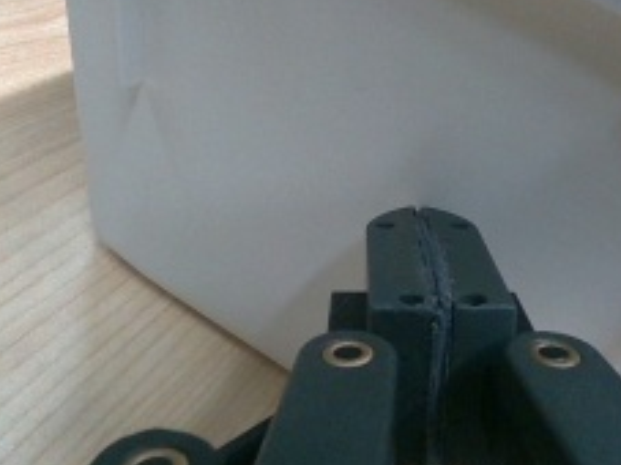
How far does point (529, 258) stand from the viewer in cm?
9.2

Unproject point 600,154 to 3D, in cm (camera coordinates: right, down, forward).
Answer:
(3.9, -1.1, 7.8)

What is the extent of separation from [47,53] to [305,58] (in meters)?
0.185

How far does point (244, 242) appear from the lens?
0.452 feet

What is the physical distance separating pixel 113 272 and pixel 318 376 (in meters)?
0.123

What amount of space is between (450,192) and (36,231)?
0.134 metres

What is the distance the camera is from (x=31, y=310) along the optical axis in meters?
0.161

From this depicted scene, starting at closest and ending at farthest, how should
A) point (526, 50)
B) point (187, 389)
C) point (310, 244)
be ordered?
point (526, 50)
point (310, 244)
point (187, 389)

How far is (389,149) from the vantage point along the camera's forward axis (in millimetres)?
95

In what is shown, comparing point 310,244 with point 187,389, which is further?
point 187,389

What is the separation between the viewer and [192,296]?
0.167 meters

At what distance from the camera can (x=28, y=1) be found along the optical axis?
26.7cm

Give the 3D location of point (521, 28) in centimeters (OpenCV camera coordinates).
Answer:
(2.7, -2.6, 7.5)

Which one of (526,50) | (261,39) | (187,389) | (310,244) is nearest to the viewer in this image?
(526,50)

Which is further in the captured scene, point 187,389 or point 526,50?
point 187,389

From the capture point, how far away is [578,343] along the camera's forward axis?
0.071 metres

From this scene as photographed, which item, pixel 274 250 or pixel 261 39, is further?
pixel 274 250

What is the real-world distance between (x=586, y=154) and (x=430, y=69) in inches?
0.98

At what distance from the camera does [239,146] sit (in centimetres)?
12.9

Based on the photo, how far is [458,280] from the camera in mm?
80

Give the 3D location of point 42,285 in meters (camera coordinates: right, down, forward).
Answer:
(-0.072, 0.015, 0.167)

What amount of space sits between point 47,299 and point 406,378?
0.389 feet
